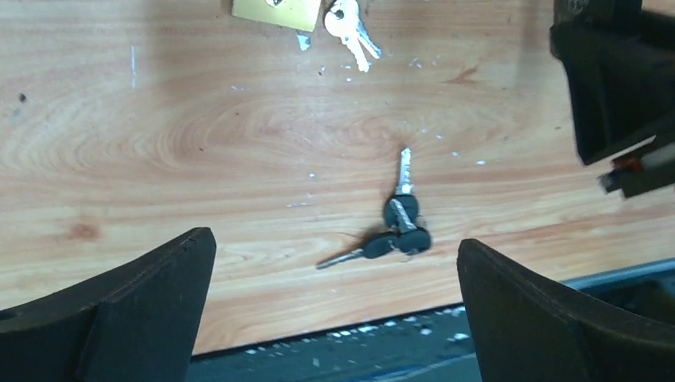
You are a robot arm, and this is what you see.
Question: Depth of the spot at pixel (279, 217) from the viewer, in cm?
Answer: approx. 29.6 centimetres

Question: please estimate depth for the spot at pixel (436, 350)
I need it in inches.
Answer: approx. 16.2 inches

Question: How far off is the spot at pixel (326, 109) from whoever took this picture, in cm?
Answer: approx. 27.3 centimetres

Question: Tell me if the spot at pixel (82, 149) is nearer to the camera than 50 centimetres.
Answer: yep

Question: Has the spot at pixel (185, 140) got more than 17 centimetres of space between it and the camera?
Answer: yep

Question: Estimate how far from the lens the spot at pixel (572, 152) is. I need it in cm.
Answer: approx. 35.7 centimetres

